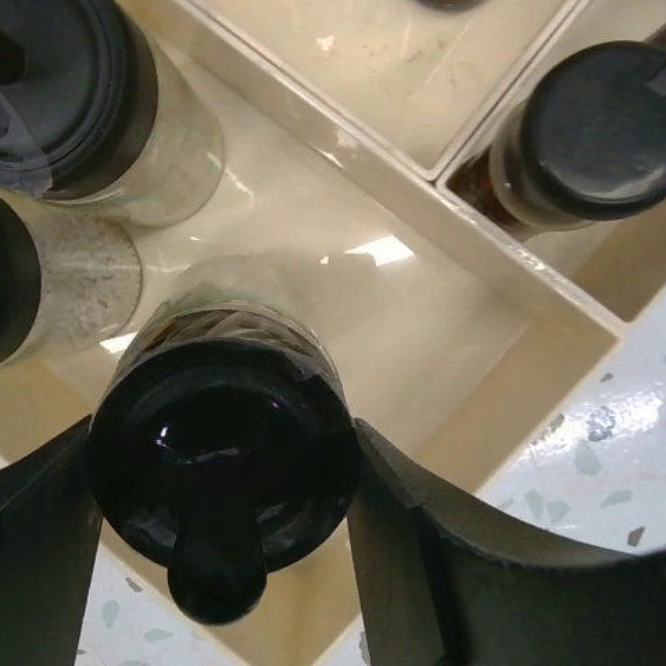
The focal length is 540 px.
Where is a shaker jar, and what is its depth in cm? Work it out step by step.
Position in the image: (595, 149)
Edges: (532, 92), (656, 204)
Apparent span = √((656 - 532)² + (204 - 92)²) = 167 px
Real span ≈ 3.9 cm
Distance from the camera = focal length × real span / apparent span = 540 × 3.9 / 167 = 12.6 cm
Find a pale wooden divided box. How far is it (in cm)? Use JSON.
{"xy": [459, 332], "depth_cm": 23.5}
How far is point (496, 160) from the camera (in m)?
0.15
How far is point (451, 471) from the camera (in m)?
0.20
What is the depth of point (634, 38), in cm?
21.6
